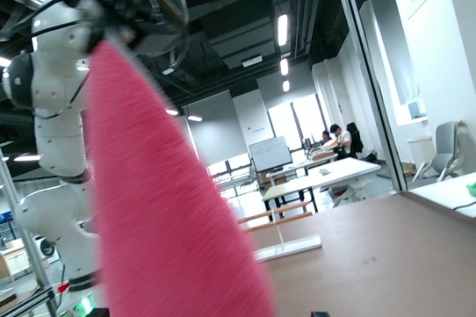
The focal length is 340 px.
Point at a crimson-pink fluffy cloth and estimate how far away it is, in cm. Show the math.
Pixel: (190, 292)
Endpoints: (99, 231), (231, 212)
Size in the image = √((231 - 99)² + (231 - 212)²) = 133 px
Physical size ≈ 6.4 cm
Depth = focal length · physical size / size in the image = 340 · 6.4 / 133 = 16.4 cm
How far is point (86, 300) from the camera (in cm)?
92.0
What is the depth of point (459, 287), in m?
0.555
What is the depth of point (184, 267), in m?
0.155
